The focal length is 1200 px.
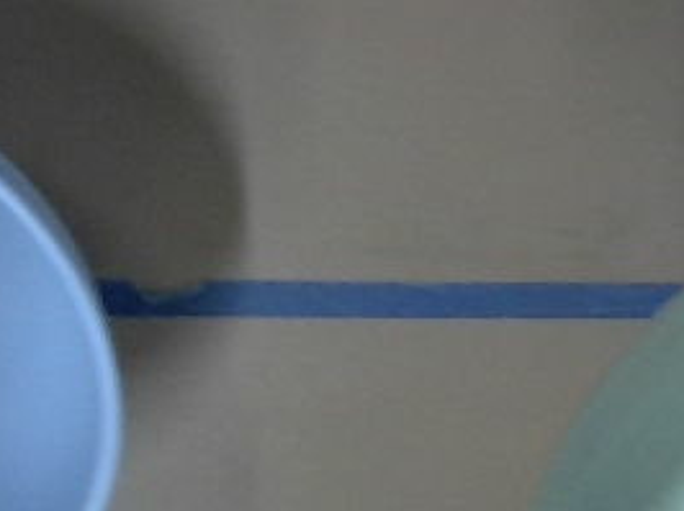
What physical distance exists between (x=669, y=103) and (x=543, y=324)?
64mm

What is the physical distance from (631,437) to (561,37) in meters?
0.168

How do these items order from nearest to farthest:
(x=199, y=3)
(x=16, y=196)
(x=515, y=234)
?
(x=16, y=196), (x=199, y=3), (x=515, y=234)

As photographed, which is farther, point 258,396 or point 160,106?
point 258,396

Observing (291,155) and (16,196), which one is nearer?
(16,196)

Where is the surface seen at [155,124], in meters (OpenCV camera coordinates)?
(-0.043, -0.030, 0.279)

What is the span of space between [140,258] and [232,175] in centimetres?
3.1

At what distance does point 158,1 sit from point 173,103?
24mm

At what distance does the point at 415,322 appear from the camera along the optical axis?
11.89 inches

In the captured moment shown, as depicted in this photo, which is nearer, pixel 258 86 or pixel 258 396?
pixel 258 86

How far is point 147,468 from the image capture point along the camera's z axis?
1.028ft

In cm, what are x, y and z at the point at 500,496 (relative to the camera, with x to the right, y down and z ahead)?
(4.3, 6.6, 32.3)

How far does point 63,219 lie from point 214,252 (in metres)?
0.036

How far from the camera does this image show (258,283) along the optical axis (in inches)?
11.64

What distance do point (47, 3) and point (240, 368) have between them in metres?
0.100

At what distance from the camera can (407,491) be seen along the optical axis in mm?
320

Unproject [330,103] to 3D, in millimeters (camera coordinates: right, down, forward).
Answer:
(-3, -35, 279)

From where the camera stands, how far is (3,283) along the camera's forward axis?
26.9 centimetres

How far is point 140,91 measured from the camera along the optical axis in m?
0.276

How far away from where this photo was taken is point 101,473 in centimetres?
24.6

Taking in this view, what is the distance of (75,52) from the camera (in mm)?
272

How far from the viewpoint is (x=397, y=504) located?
12.66 inches

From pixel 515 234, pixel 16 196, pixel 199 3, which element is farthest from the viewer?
pixel 515 234
